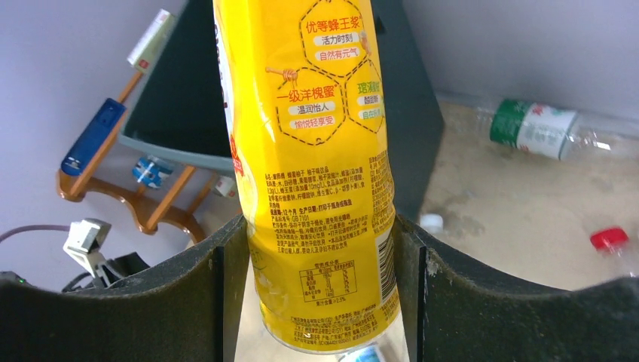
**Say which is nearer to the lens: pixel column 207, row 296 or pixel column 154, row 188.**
Pixel column 207, row 296

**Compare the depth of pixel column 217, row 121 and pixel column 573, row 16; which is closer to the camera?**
Pixel column 573, row 16

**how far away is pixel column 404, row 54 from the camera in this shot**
38.1 centimeters

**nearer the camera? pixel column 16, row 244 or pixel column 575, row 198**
Pixel column 575, row 198

